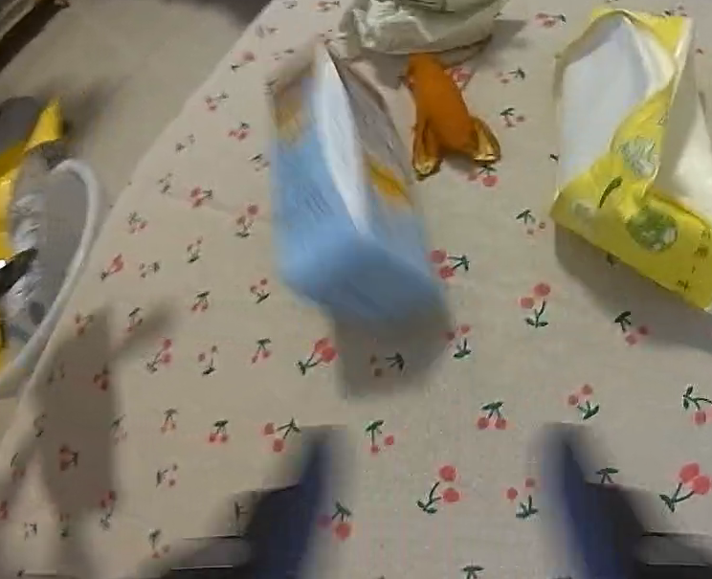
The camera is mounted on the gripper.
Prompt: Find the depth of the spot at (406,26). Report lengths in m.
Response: 0.281 meters

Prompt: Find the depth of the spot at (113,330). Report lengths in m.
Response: 0.298 meters

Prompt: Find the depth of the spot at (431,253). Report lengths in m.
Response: 0.247 meters

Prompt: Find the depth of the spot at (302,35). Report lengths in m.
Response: 0.355 meters

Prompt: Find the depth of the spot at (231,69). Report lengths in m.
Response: 0.367 meters

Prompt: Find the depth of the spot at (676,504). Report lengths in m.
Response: 0.167 meters

